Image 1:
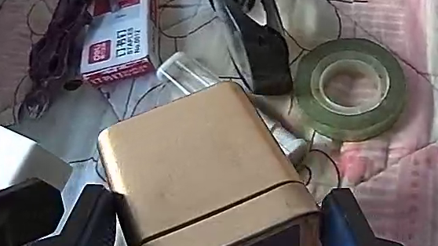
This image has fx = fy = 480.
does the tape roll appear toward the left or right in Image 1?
right

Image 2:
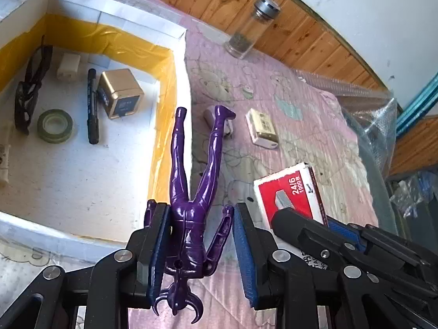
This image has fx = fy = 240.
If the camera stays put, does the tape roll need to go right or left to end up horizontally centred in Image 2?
right

